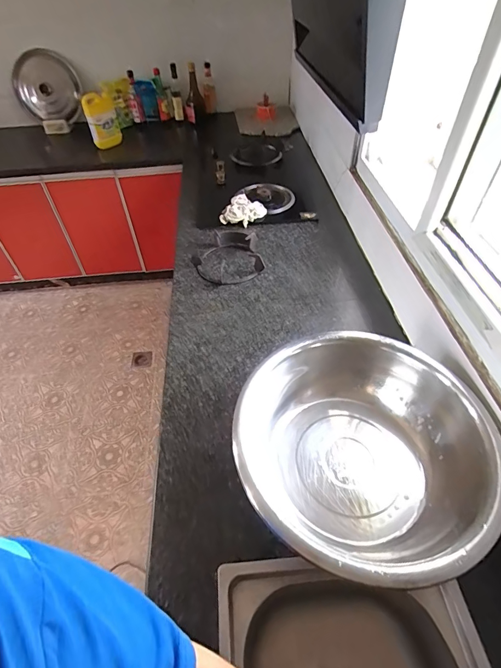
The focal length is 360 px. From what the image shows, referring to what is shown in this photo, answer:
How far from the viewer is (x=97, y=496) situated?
133.3 centimetres

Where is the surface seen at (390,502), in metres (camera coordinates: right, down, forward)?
(0.240, 0.288, 0.627)

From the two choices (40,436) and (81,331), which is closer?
(40,436)

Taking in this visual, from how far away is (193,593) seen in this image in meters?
0.556

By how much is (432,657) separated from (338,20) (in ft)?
5.875

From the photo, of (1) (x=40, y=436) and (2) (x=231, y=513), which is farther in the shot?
(1) (x=40, y=436)

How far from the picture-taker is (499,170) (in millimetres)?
660

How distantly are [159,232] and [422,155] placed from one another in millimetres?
1318

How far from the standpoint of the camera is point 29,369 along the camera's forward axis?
5.604 ft

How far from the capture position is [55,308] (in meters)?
1.984

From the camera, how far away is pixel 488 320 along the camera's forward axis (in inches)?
23.80

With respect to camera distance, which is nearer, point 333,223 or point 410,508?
point 410,508

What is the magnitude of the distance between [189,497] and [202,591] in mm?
135

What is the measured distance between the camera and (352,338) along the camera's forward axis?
0.690m

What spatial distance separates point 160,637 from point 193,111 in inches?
77.80

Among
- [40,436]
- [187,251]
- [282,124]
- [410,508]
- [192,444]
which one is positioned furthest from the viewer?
[282,124]

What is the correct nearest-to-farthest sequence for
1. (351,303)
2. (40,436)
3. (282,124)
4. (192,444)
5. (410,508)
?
(410,508) → (192,444) → (351,303) → (40,436) → (282,124)

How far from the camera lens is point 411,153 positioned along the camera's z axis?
1.104 meters

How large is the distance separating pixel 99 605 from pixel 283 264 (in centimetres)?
93.0

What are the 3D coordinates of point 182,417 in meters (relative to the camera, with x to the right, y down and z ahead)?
(-0.141, 0.172, 0.738)

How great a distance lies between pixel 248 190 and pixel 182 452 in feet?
3.238

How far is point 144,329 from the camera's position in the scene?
74.94 inches

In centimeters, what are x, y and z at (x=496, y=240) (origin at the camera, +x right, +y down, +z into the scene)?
(49.4, -18.8, 72.8)
